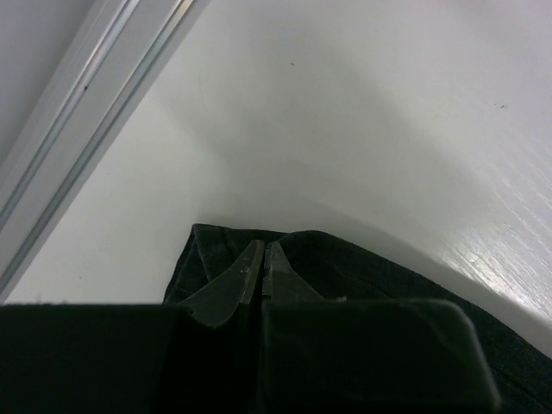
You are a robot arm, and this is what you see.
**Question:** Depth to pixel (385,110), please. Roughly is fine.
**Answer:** 15 centimeters.

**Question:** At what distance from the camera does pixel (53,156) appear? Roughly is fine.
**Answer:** 23 centimeters.

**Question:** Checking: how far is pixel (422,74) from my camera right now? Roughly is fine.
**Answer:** 14 centimeters.

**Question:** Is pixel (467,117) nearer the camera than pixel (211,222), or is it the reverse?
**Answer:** Pixel (467,117).

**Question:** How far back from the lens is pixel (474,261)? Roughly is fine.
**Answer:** 15 centimeters.

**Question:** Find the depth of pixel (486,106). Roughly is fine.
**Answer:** 14 centimeters.

